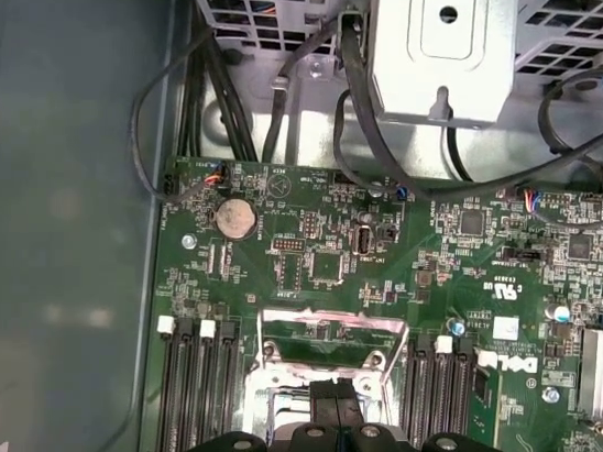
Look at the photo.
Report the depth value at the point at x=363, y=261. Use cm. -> Somewhere near 22.7 cm.
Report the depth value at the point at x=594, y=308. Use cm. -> Somewhere near 22.6 cm.
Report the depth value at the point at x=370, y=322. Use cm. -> Somewhere near 22.6 cm.
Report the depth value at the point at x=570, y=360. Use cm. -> Somewhere near 22.5 cm.
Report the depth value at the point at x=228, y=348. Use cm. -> Somewhere near 22.4 cm.
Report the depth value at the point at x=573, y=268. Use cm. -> Somewhere near 22.6 cm.
